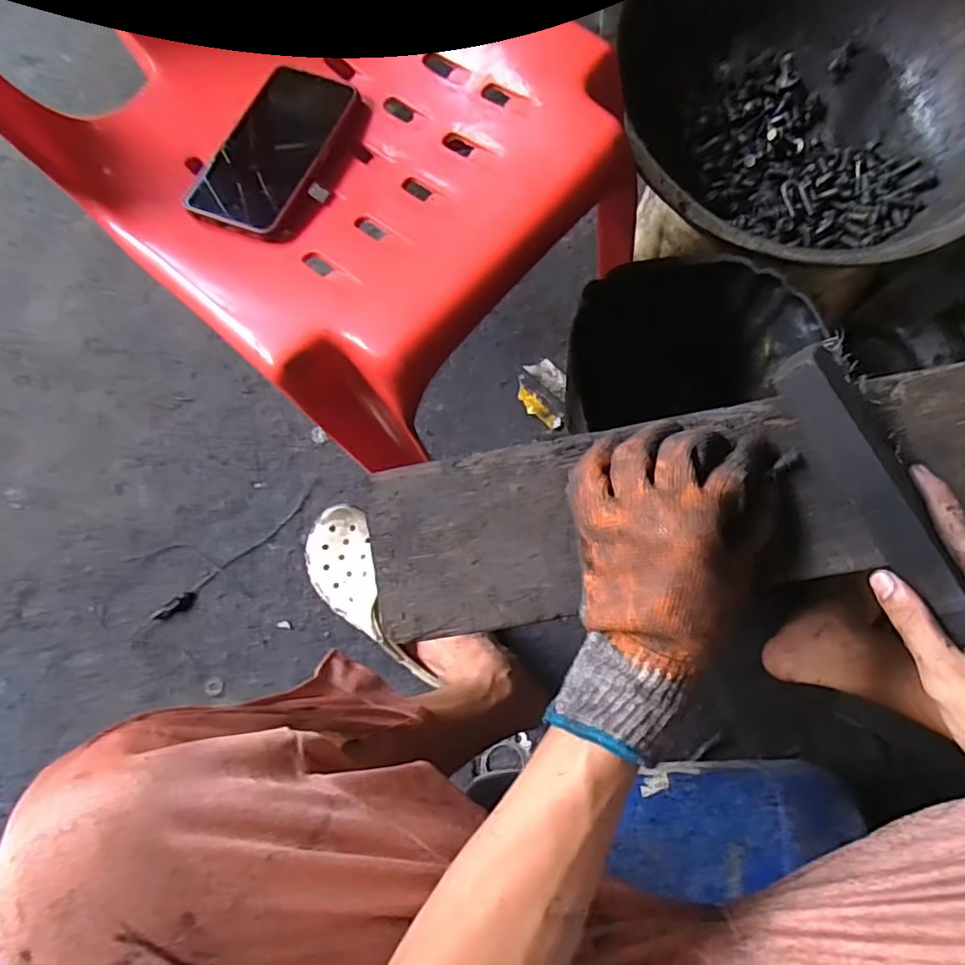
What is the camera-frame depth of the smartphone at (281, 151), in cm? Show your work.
Opposite edges: (322, 76), (222, 224)
True size across the view: about 14.8 cm
Size in the image = sqrt((322 - 222)^2 + (224 - 76)^2) = 179 px
Focal length: about 570 px
Depth = focal length * true size / size in the image = 570 * 14.8 / 179 = 47.1 cm
